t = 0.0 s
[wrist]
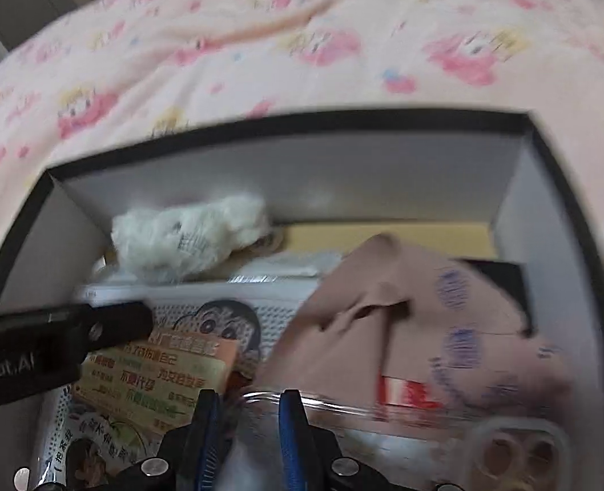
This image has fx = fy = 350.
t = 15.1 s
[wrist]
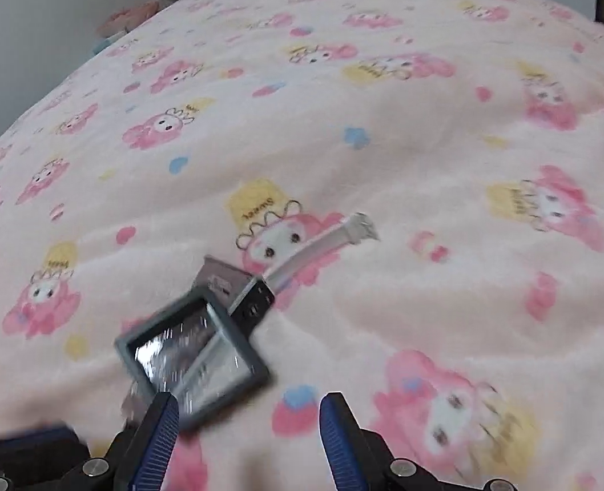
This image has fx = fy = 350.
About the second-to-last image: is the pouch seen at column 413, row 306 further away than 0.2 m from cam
nope

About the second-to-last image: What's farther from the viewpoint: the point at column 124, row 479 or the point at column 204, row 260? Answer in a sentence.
Of the point at column 124, row 479 and the point at column 204, row 260, the more distant from the viewpoint is the point at column 204, row 260.

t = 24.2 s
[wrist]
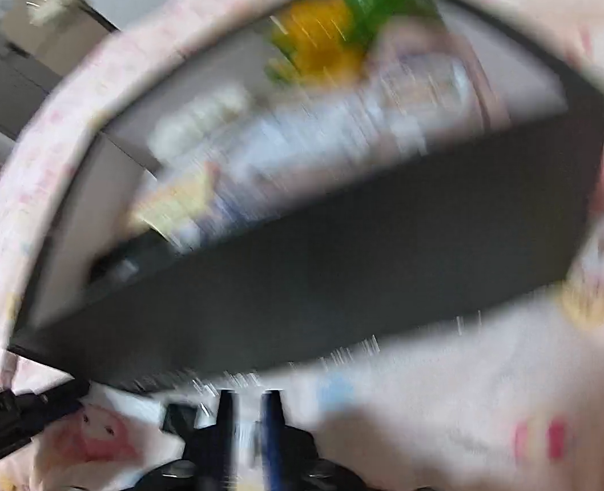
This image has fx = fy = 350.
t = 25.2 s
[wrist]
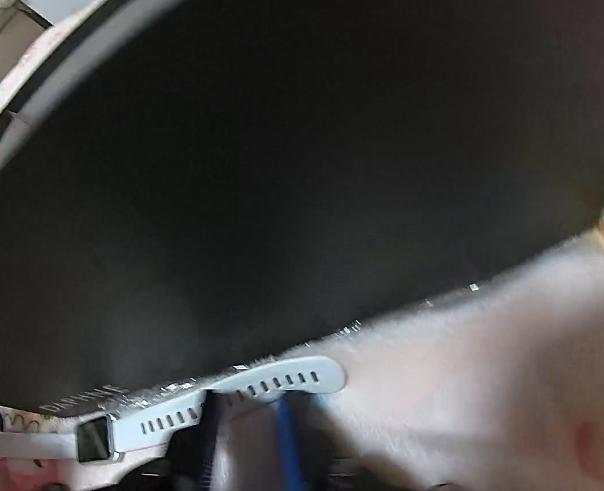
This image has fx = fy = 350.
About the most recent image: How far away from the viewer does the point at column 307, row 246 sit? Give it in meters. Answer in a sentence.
The estimated depth of the point at column 307, row 246 from the camera is 0.068 m.

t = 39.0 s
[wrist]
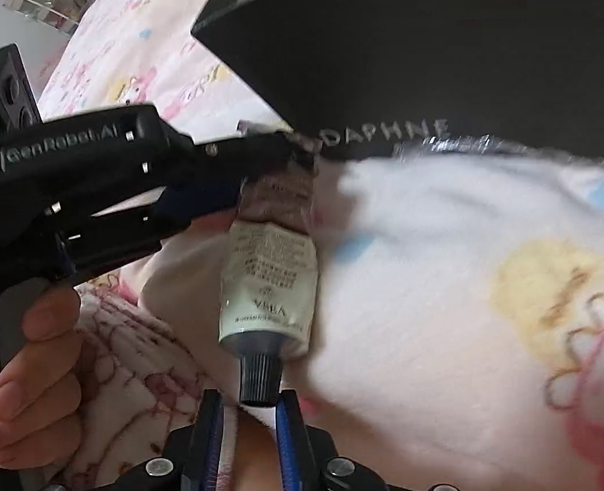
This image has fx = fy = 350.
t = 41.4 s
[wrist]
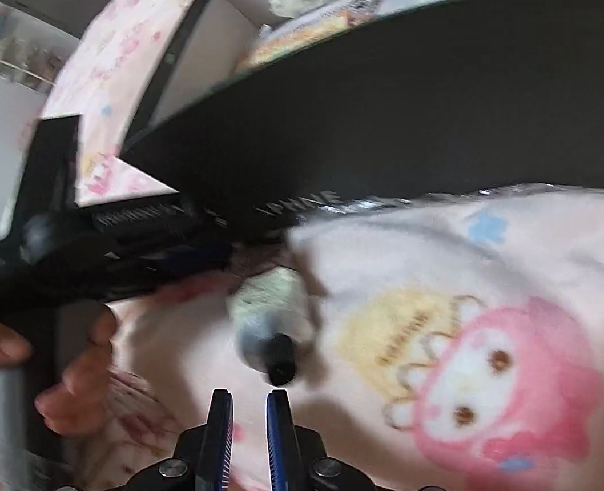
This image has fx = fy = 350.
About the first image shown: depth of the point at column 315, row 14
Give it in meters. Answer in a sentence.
The depth of the point at column 315, row 14 is 0.395 m.

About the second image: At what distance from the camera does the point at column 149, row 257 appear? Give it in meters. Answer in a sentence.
As far as I can tell, the point at column 149, row 257 is 0.250 m from the camera.

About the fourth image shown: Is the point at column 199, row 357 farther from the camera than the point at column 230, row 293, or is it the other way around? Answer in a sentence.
Of the pair the point at column 199, row 357 and the point at column 230, row 293, the one farther out is the point at column 199, row 357.

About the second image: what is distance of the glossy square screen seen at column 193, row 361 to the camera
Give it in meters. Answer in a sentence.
The distance between the lens and the glossy square screen seen at column 193, row 361 is 0.196 m.

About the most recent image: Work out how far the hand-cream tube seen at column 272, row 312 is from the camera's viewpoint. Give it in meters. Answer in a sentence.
The hand-cream tube seen at column 272, row 312 sits 0.142 m from the camera.

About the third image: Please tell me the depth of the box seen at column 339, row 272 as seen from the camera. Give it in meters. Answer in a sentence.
Along the camera's viewing axis, the box seen at column 339, row 272 is 0.106 m out.

